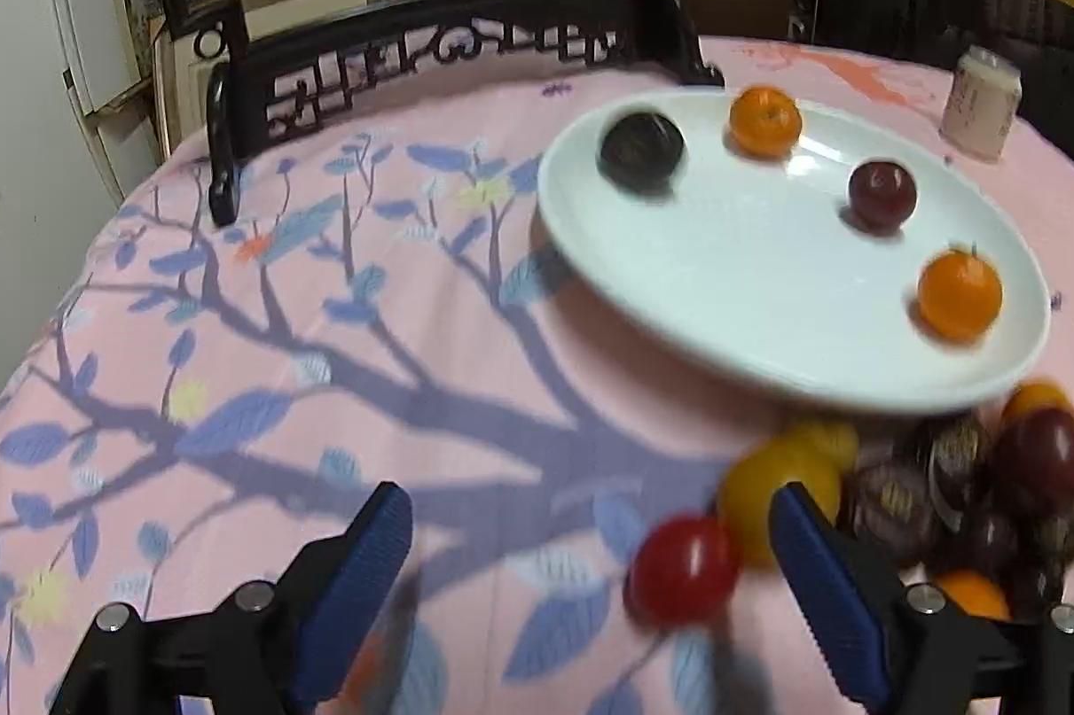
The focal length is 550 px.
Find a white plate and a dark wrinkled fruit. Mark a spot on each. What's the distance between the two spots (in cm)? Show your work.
White plate: pixel (748, 268), depth ≈ 23.8 cm
Dark wrinkled fruit: pixel (644, 145), depth ≈ 26.0 cm
Offset in the image plane ≈ 7.9 cm
Depth offset = 26.0 - 23.8 = 2.2 cm
Distance = √(offset in the image plane² + depth offset²) = √(7.9² + 2.2²) = 8.2 cm
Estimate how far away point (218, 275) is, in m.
0.250
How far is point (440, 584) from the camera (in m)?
0.145
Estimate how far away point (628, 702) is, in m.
0.122
